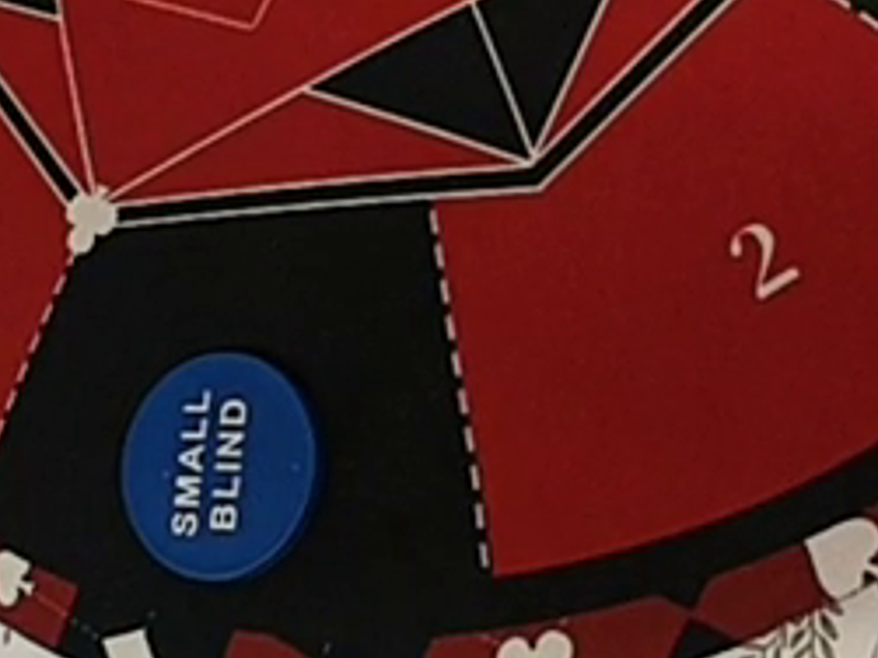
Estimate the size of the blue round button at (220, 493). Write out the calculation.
Physical size ~ 4.8 cm
Opposite edges: (220, 355), (220, 582)
Size in the image = 582 - 355 = 227 px
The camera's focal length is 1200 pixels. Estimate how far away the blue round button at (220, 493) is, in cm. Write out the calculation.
Depth = focal length * physical size / size in the image = 1200 * 4.8 / 227 = 25.4 cm
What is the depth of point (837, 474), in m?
0.202
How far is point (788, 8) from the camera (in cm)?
21.7
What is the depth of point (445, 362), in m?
0.235
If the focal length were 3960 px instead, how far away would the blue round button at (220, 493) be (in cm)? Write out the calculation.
Depth = focal length * physical size / size in the image = 3960 * 4.8 / 227 = 83.7 cm
